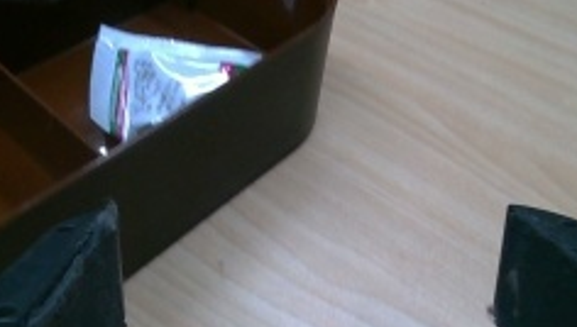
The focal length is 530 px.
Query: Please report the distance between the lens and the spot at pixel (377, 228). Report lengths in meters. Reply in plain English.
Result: Close to 0.218 metres.
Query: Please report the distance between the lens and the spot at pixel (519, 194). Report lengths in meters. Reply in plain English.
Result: Close to 0.238 metres.
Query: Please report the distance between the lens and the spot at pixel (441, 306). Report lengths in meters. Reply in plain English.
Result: Close to 0.197 metres.
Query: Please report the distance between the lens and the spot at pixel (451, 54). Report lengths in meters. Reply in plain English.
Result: Close to 0.302 metres.
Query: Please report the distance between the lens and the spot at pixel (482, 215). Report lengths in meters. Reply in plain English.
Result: Close to 0.227 metres.
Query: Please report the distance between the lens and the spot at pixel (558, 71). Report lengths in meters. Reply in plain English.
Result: Close to 0.301 metres.
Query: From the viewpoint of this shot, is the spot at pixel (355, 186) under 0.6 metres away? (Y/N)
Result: Y
